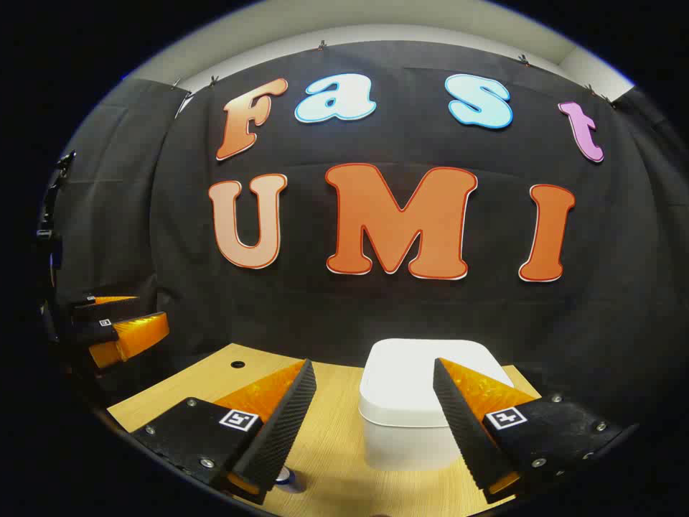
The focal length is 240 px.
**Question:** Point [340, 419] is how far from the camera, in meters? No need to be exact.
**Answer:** Around 0.44 meters

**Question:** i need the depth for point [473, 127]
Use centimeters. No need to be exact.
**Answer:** Around 42 centimeters

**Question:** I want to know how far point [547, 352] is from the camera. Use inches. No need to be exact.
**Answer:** Around 18 inches

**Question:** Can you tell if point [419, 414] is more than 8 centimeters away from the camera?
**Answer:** Yes

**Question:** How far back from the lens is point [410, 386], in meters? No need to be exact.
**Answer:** Around 0.24 meters

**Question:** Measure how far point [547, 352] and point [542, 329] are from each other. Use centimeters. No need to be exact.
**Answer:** Around 12 centimeters

